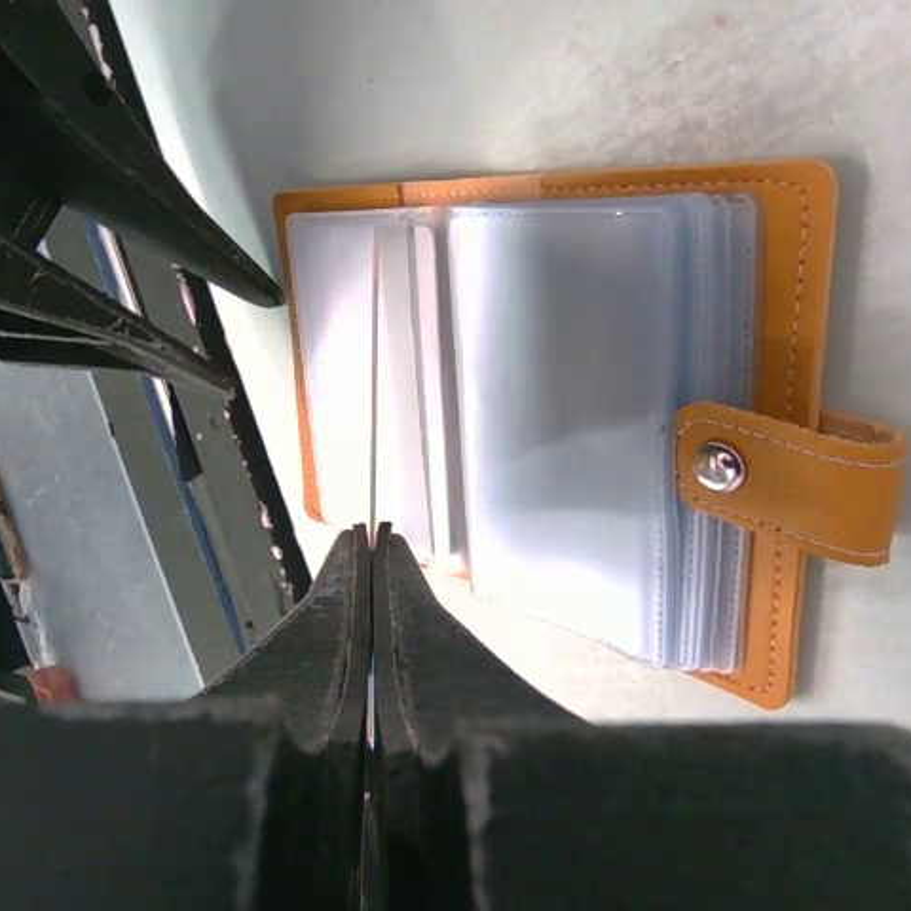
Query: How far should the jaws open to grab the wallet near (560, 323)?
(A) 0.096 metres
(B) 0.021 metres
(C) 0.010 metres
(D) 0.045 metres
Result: (A)
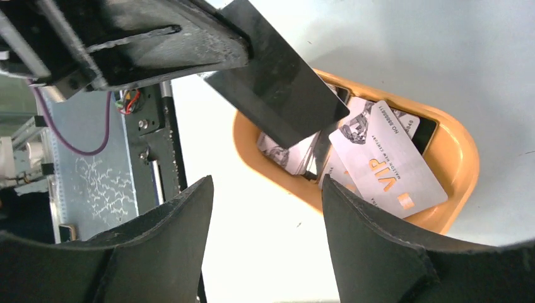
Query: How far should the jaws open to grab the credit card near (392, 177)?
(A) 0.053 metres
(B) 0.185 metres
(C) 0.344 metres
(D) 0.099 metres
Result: (A)
